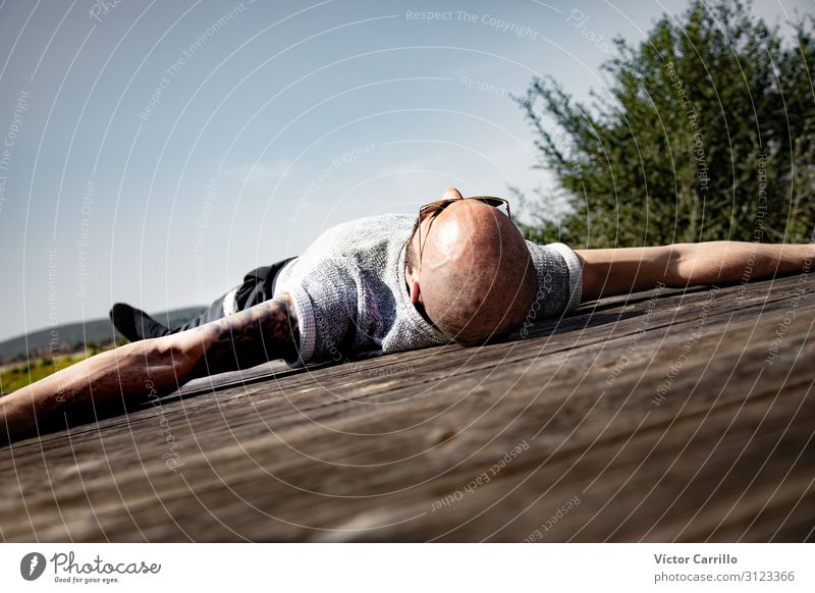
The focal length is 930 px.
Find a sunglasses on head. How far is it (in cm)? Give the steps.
Position in the image: (443, 205)
Edges: (419, 227), (502, 198)
Size in pixels = √((502 − 419)² + (227 − 198)²) = 88 px
Physical size ≈ 13.4 cm
Distance from the camera = focal length × physical size ÷ size in pixels = 930 × 13.4 ÷ 88 = 141.6 cm
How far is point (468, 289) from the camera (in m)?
1.283
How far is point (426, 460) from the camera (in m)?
0.780
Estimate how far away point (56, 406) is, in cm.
117.6
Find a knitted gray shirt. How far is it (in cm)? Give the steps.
Position in the image: (379, 297)
Edges: (275, 293), (581, 275)
Size in pixels = √((581 − 275)² + (293 − 275)²) = 307 px
Physical size ≈ 48.4 cm
Distance from the camera = focal length × physical size ÷ size in pixels = 930 × 48.4 ÷ 307 = 146.6 cm
